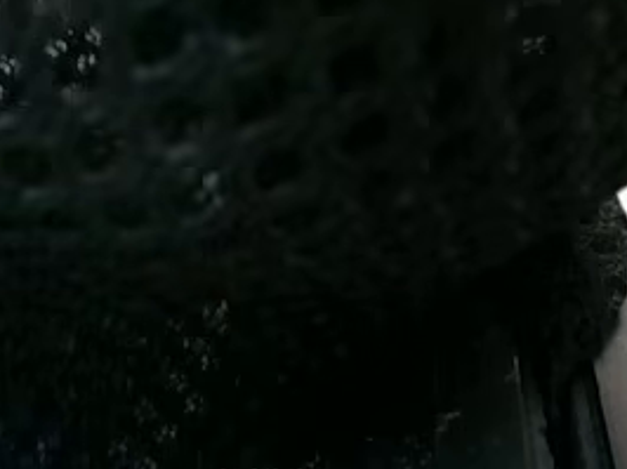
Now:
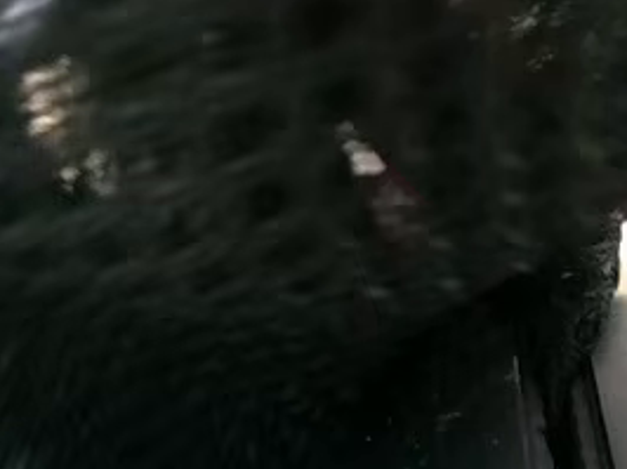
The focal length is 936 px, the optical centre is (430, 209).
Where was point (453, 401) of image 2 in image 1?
on the gripper
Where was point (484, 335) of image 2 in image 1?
on the gripper
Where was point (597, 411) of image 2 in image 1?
on the gripper
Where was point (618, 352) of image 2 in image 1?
on the gripper
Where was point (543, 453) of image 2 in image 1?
on the gripper
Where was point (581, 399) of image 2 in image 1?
on the gripper
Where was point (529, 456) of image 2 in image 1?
on the gripper
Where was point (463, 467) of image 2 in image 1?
on the gripper
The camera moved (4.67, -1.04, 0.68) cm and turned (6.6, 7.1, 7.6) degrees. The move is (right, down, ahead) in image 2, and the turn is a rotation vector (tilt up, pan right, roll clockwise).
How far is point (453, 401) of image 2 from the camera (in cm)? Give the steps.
Same point in image 1: it moves with the camera, so can't triangulate
Depth ≈ 6.8 cm
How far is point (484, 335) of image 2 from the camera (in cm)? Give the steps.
Same point in image 1: it moves with the camera, so can't triangulate
Depth ≈ 7.2 cm
